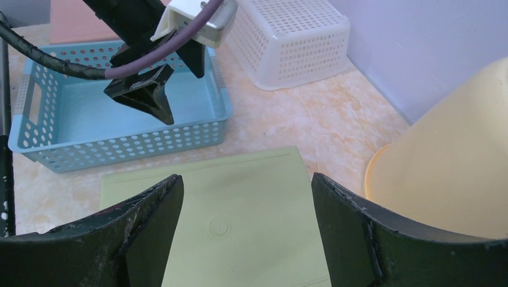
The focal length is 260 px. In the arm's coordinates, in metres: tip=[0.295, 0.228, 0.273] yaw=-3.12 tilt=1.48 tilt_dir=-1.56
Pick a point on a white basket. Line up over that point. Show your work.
White basket: pixel (286, 40)
Going straight down, the gripper lands at: (226, 251)
Error right in the picture ≈ 0.091 m
Error up in the picture ≈ 0.383 m
Picture right, in the arm's axes = (cos(yaw), sin(yaw)) = (cos(-3.12), sin(-3.12)) = (-1.000, -0.022)
Picture up, in the arm's axes = (-sin(yaw), cos(yaw)) = (0.022, -1.000)
Move = error right × picture right + error up × picture up = 0.091 × (-1.000, -0.022) + 0.383 × (0.022, -1.000) = (-0.083, -0.385) m
New position = tip + move = (0.295, 0.228) + (-0.083, -0.385) = (0.212, -0.157) m
Distance to move = √((-0.083)² + (-0.385)²) = 0.394 m
Lined up to begin with (within 0.02 m)? 0.394 ≥ 0.02, so no
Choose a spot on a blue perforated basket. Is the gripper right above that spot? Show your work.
Blue perforated basket: pixel (76, 131)
Going straight down, the gripper lands at: (226, 251)
Error right in the picture ≈ -0.262 m
Error up in the picture ≈ 0.202 m
Picture right, in the arm's axes = (cos(yaw), sin(yaw)) = (cos(-3.12), sin(-3.12)) = (-1.000, -0.022)
Picture up, in the arm's axes = (-sin(yaw), cos(yaw)) = (0.022, -1.000)
Move = error right × picture right + error up × picture up = -0.262 × (-1.000, -0.022) + 0.202 × (0.022, -1.000) = (0.266, -0.196) m
New position = tip + move = (0.295, 0.228) + (0.266, -0.196) = (0.561, 0.032) m
Distance to move = √(0.266² + (-0.196)²) = 0.330 m
Lined up (within 0.02 m)? 0.330 ≥ 0.02, so no
